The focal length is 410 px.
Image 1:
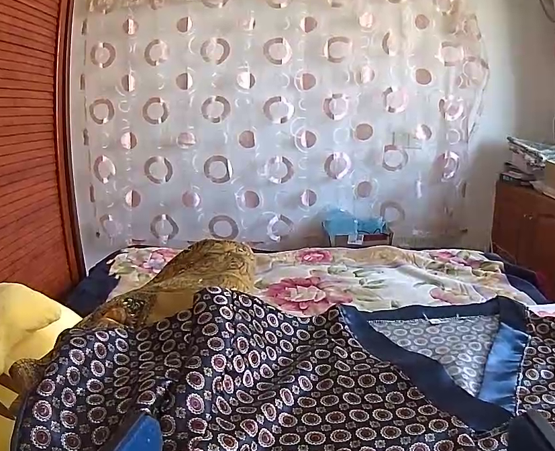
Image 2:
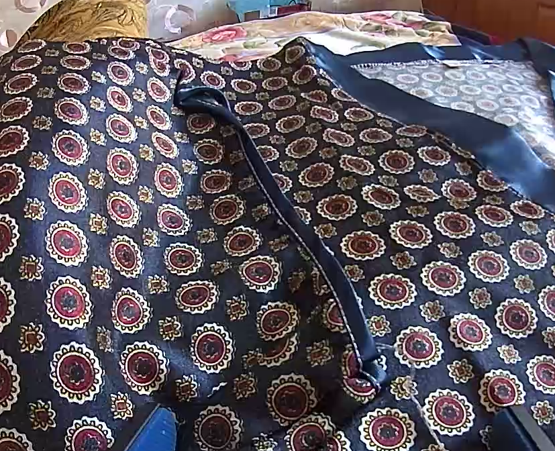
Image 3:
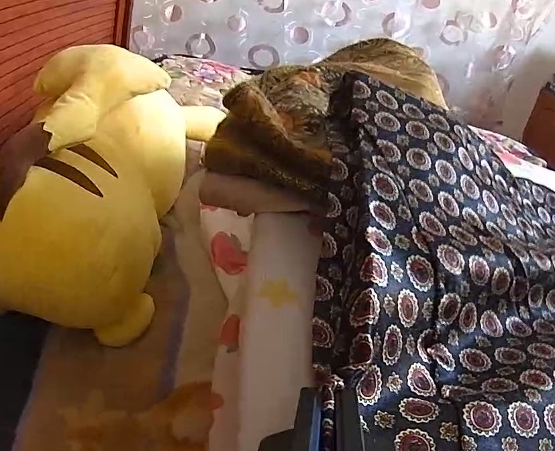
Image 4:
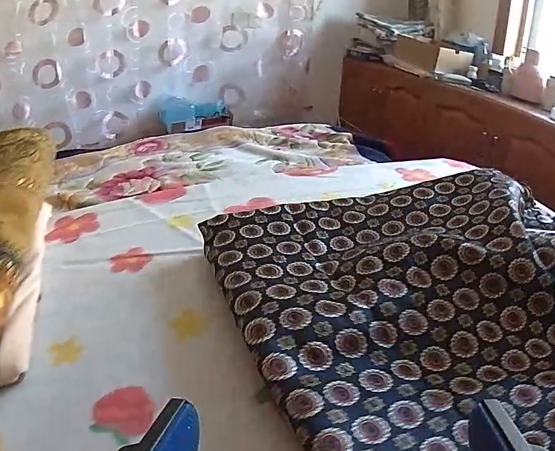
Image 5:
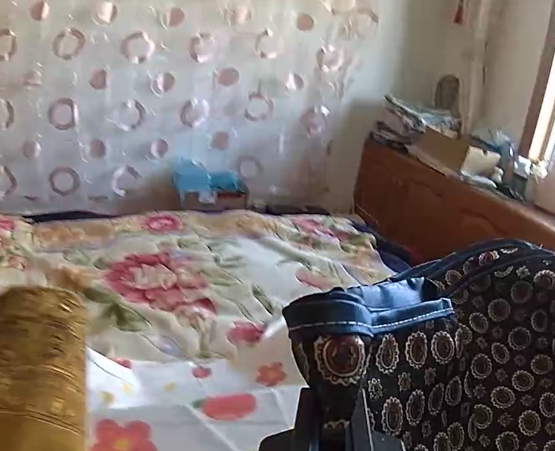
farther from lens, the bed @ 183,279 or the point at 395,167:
point at 395,167
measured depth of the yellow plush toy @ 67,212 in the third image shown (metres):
0.35
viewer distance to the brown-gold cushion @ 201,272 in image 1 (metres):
0.47
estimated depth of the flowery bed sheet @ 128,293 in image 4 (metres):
0.26
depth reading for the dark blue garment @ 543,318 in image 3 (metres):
0.18
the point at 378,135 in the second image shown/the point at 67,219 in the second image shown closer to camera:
point at 67,219 in the second image shown
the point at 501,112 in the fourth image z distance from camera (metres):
1.36
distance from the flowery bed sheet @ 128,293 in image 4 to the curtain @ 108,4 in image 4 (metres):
1.87
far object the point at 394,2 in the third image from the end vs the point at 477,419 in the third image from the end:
point at 394,2 in the third image from the end
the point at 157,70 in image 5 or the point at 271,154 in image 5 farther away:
point at 271,154 in image 5
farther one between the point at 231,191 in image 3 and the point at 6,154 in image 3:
point at 6,154 in image 3
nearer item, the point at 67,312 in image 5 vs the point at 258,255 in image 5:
point at 67,312 in image 5
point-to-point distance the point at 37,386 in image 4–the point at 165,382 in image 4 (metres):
0.08
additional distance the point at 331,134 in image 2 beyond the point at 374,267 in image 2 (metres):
0.06
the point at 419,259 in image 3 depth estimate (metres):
0.17
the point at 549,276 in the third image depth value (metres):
0.20
